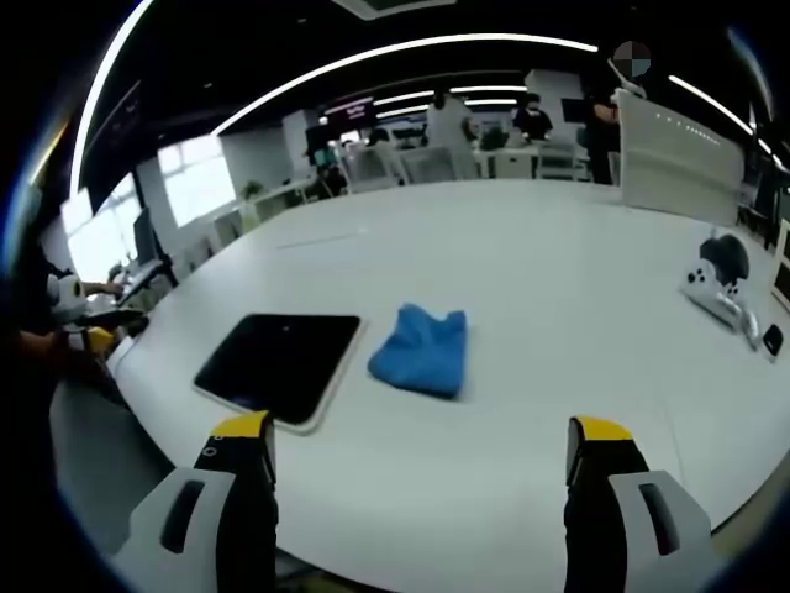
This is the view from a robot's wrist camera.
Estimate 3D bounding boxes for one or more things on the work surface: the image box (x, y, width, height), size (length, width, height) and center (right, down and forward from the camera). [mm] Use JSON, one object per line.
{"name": "blue cloth", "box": [368, 304, 99, 95], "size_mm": [89, 84, 21], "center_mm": [30, 52, 245]}

